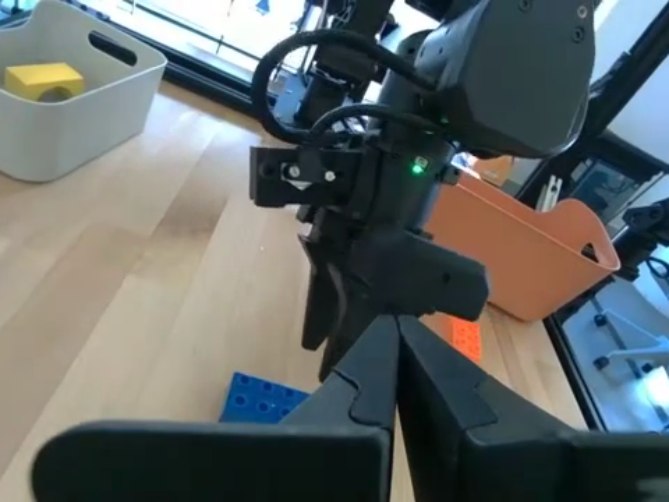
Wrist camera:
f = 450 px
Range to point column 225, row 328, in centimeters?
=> 36.8cm
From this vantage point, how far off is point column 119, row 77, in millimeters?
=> 517mm
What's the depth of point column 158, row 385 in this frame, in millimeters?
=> 309mm
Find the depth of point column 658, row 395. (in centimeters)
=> 218.8cm
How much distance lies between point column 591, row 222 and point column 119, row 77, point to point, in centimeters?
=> 60.9cm
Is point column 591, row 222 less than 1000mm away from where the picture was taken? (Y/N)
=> Y
